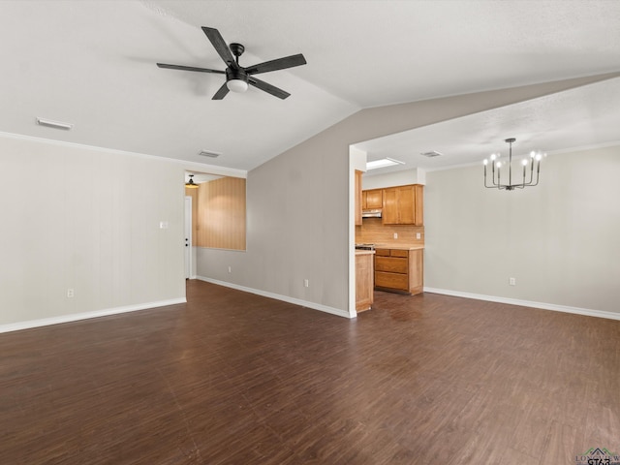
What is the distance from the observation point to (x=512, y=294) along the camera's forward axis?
17.7ft

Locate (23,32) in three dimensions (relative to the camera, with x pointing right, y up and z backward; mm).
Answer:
(-2410, 1684, -2504)

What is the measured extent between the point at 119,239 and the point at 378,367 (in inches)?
176

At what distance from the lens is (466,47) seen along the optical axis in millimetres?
2488

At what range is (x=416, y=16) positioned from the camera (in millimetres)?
2184

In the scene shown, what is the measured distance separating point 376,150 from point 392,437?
13.2 ft

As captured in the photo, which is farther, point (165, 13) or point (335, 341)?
point (335, 341)

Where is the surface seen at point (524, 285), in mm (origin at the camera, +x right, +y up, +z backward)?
(3802, -936, -5270)

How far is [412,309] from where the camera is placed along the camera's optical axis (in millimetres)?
5043

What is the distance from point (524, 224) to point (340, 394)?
477 cm

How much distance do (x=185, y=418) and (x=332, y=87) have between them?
3665mm

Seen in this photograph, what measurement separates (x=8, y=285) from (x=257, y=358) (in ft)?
12.0

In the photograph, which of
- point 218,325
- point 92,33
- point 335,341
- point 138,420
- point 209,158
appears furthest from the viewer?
point 209,158

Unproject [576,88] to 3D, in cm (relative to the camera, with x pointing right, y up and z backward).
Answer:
(248, 134, -277)

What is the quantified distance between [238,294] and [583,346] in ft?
17.9

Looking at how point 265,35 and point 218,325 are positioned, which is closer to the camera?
point 265,35

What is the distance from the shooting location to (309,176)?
5238mm

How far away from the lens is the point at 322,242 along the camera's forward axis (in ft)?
16.4

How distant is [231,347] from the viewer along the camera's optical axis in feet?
11.4

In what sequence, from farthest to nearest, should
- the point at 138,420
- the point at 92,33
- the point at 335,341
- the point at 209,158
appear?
the point at 209,158
the point at 335,341
the point at 92,33
the point at 138,420

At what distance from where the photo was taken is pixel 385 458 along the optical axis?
176 centimetres

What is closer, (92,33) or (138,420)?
(138,420)

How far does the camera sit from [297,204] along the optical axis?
5.45 metres
